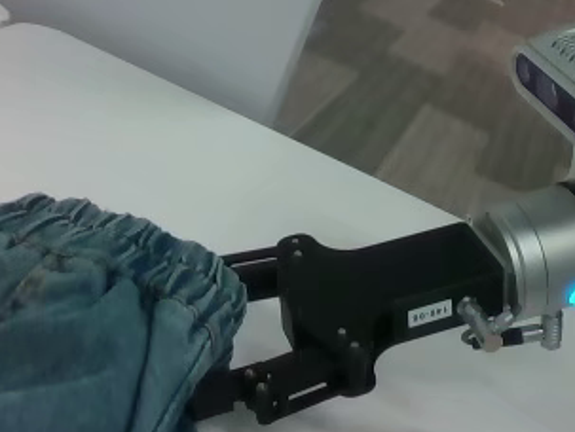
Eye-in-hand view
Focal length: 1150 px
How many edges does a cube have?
A cube has twelve edges.
depth from camera for point (268, 258)
[centimetres] Just the number.
51.4
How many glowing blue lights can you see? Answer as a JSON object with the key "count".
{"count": 1}
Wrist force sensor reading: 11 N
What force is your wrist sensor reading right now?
11 N
In terms of distance from the camera, does point (503, 21) exceed the waistband at pixel (124, 256)?
Yep.
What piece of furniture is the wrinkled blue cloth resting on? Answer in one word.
Table
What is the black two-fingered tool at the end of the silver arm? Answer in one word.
Gripper
